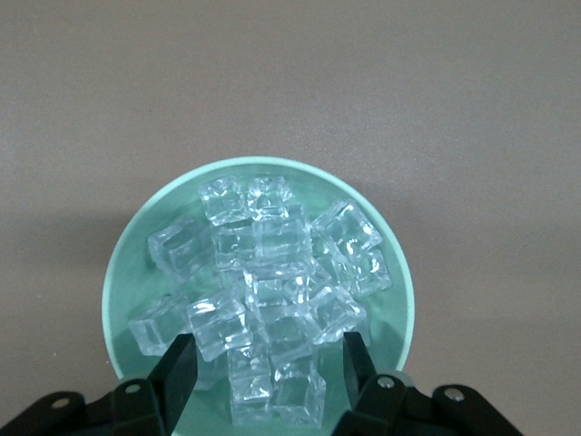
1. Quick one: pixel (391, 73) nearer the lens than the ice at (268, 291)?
No.
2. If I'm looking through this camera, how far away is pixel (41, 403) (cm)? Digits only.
10.1
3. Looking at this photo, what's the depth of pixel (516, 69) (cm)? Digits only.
19.9
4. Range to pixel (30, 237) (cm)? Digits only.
20.2
